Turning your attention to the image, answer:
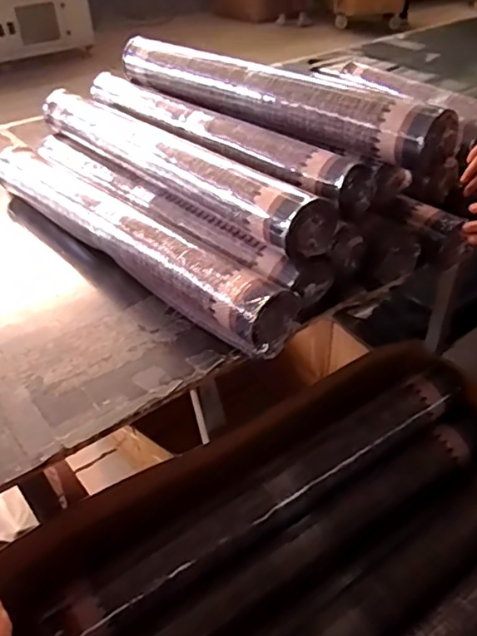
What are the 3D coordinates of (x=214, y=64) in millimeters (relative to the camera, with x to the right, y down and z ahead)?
(-47, -496, 1080)

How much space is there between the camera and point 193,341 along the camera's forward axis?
82.2 cm

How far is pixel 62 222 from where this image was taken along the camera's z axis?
3.508 feet

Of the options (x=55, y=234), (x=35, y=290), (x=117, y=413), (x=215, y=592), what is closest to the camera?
(x=117, y=413)

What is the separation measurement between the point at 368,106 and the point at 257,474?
0.61 meters

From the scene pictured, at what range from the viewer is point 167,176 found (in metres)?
0.96

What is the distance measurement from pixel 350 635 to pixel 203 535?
0.24 metres

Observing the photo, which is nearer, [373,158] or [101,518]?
[101,518]

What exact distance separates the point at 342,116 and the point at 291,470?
1.896 ft

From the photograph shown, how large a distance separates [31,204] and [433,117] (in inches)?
30.71

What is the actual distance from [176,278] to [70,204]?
320 millimetres

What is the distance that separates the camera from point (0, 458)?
673mm

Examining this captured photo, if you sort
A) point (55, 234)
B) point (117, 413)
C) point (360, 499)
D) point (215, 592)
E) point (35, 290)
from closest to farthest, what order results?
1. point (117, 413)
2. point (215, 592)
3. point (360, 499)
4. point (35, 290)
5. point (55, 234)

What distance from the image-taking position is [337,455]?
2.965 feet

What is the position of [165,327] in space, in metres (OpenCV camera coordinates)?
(-0.112, 0.015, 0.851)

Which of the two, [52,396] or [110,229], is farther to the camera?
[110,229]

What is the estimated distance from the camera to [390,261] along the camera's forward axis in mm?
896

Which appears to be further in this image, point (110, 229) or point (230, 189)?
point (110, 229)

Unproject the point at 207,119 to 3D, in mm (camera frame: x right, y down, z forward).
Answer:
(-59, -385, 1070)

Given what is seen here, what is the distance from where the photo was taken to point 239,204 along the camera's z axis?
829 mm

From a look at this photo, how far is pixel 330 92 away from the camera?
0.91 metres

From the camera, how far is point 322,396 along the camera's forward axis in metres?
0.95

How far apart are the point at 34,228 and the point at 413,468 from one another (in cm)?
82.7
